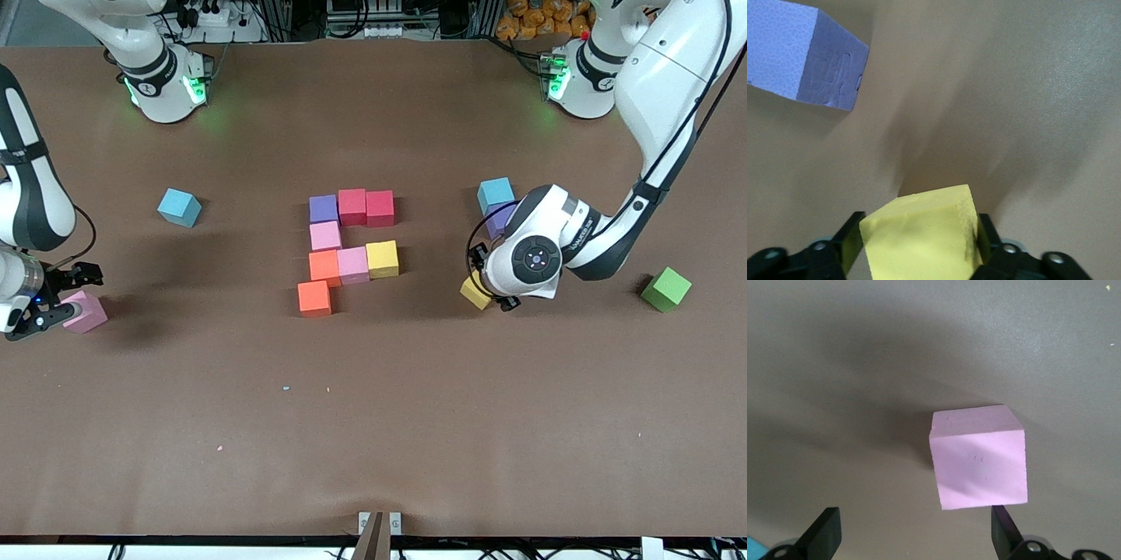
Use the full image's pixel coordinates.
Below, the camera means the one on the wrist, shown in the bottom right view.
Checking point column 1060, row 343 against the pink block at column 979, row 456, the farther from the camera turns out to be point column 1060, row 343.
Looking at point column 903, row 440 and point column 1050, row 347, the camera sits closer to point column 1050, row 347.
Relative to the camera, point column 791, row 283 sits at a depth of 0.20 metres.
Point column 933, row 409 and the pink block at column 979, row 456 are 0.07 metres apart.
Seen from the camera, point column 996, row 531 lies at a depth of 0.14 metres.
